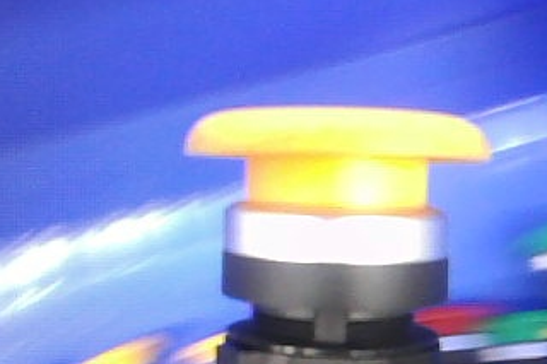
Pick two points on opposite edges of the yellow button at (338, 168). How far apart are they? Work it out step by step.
Actual size: about 1.2 cm
Edges: (338, 108), (338, 209)
Size in pixels = 209 - 108 = 101 px
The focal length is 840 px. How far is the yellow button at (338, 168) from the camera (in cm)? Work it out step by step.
Distance from the camera = focal length * actual size / size in pixels = 840 * 1.2 / 101 = 10.0 cm
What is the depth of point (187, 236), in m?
0.365
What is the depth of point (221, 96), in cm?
38.2
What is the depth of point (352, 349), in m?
0.099
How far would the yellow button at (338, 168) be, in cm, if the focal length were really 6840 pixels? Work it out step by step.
Distance from the camera = focal length * actual size / size in pixels = 6840 * 1.2 / 101 = 81.3 cm
